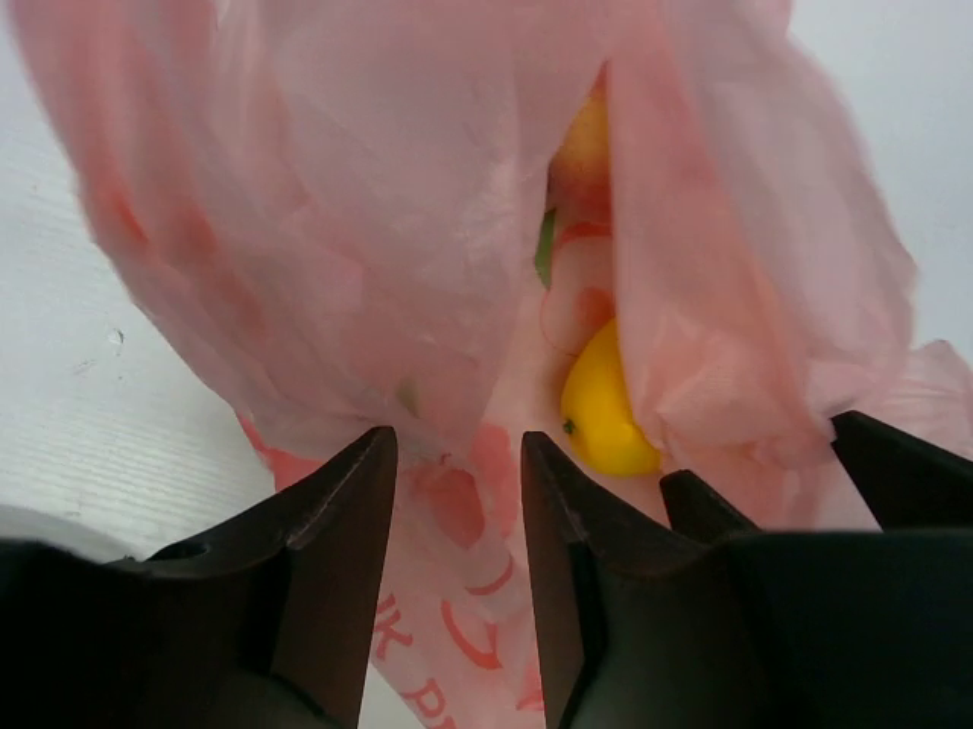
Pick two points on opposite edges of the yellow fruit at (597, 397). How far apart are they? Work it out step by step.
Real span ≈ 5.1 cm
Edge pixels: (582, 351), (624, 477)
Span in the image = √((624 − 582)² + (477 − 351)²) = 133 px
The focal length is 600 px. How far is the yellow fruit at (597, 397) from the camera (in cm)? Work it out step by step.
Depth = focal length × real span ÷ span in the image = 600 × 5.1 ÷ 133 = 23.0 cm
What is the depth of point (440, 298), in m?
0.180
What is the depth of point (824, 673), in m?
0.030
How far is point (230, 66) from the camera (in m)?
0.193
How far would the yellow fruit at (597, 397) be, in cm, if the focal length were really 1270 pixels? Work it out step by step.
Depth = focal length × real span ÷ span in the image = 1270 × 5.1 ÷ 133 = 48.7 cm
